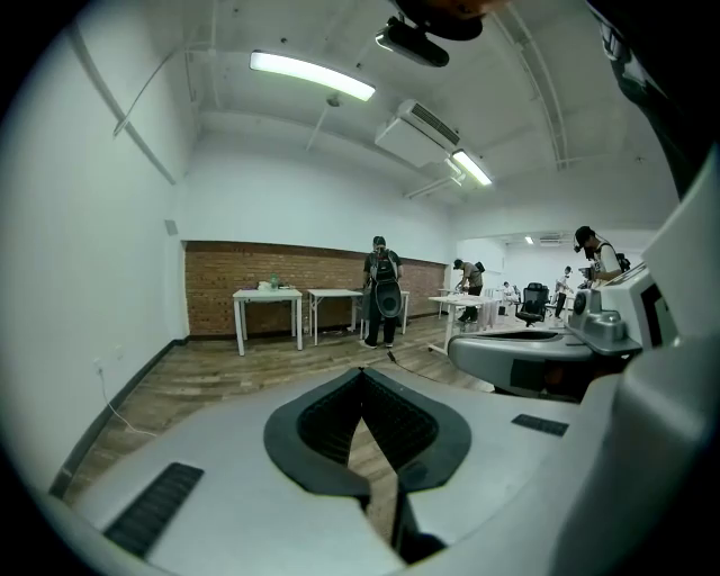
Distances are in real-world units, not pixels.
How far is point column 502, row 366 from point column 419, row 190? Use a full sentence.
Point column 419, row 190 lies at a distance from point column 502, row 366 of about 12.4 feet.
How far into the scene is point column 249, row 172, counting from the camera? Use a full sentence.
From the lens, point column 249, row 172 is about 6.3 feet away.
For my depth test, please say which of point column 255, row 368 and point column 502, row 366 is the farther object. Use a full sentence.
Of point column 255, row 368 and point column 502, row 366, the more remote from the camera is point column 255, row 368.
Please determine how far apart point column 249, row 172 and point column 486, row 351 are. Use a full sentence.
Point column 249, row 172 and point column 486, row 351 sit about 9.8 feet from each other.
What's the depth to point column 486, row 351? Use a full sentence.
The camera's distance to point column 486, row 351 comes out to 0.3 feet.
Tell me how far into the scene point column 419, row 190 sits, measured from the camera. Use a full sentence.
In camera coordinates, point column 419, row 190 has a depth of 10.1 feet.
